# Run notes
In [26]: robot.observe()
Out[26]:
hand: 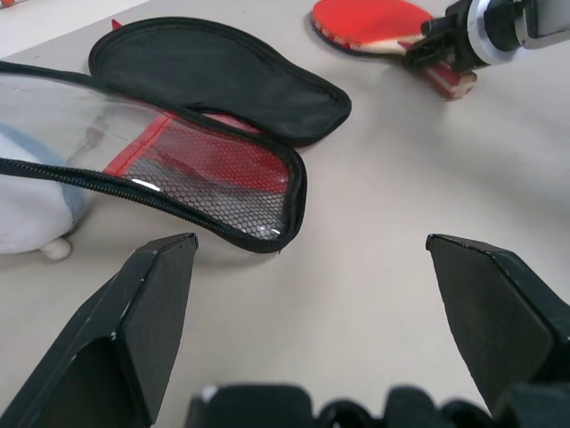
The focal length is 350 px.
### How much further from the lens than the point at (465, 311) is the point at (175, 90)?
Around 231 mm deeper.

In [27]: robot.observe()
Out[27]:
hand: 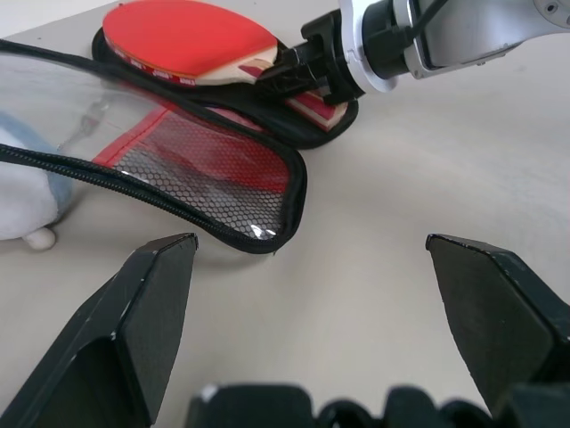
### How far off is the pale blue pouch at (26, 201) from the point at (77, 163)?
I get 55 mm.

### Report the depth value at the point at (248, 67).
287 mm or so.

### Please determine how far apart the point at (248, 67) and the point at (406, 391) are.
They're about 279 mm apart.

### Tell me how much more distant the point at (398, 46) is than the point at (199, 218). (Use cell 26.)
Something like 191 mm.

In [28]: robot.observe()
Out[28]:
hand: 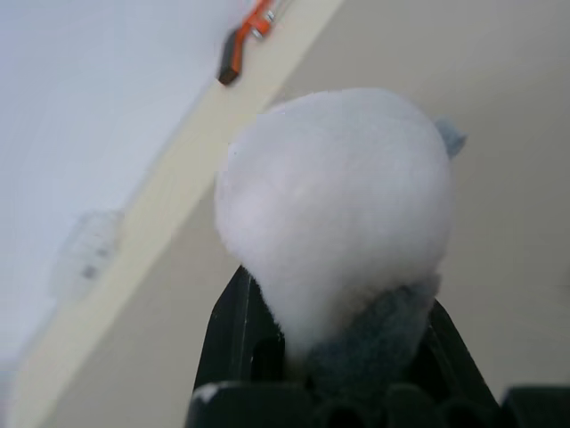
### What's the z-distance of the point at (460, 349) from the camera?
The point at (460, 349) sits about 63 mm away.

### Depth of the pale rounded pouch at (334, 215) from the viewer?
Somewhere near 56 mm.

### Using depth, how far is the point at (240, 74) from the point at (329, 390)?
It comes to 461 mm.

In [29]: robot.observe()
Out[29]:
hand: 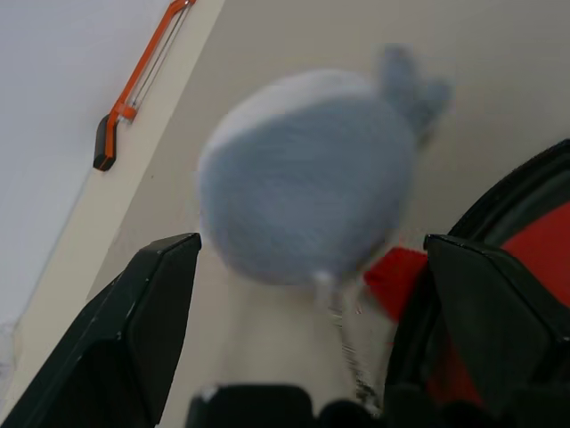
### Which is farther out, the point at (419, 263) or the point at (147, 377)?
The point at (419, 263), it's more distant.

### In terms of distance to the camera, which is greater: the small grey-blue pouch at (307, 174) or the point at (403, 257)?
The point at (403, 257) is the farther one.

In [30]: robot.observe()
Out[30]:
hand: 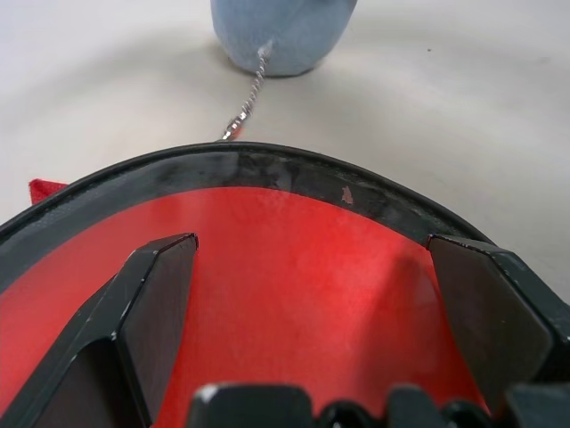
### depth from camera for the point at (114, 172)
126 mm, roughly.

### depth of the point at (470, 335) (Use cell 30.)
About 80 mm from the camera.

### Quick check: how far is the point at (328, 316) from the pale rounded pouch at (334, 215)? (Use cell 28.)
I get 17 mm.

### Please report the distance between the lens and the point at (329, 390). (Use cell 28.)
It's 59 mm away.

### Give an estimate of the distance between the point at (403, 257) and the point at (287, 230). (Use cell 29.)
Estimated: 48 mm.

